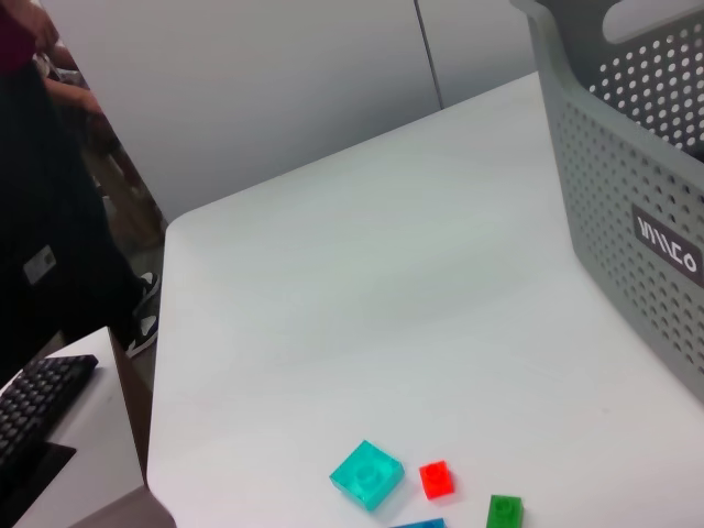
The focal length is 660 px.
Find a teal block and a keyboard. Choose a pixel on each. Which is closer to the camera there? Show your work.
Teal block: at (370, 473), depth ≈ 38.3 cm
Keyboard: at (45, 389), depth ≈ 88.1 cm
Depths: 38.3 < 88.1
Closer: teal block
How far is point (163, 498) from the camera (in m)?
0.435
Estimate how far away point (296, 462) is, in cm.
41.9
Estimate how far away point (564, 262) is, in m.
0.483
